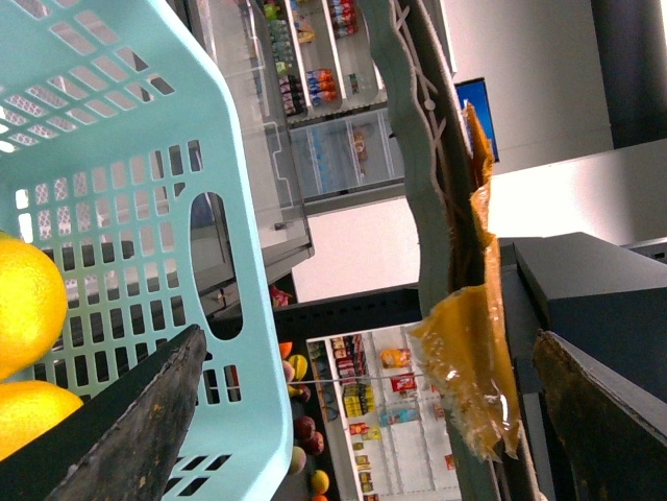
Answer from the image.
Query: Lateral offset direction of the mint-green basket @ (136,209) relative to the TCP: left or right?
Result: left
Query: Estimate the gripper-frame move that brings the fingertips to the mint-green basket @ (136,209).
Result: 15.6 centimeters to the left, 5.6 centimeters down and 20.8 centimeters forward
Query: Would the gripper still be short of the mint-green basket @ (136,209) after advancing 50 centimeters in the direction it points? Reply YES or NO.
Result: NO
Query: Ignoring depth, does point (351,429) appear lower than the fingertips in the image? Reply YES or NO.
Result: YES
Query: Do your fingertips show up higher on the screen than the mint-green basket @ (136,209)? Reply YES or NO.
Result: NO
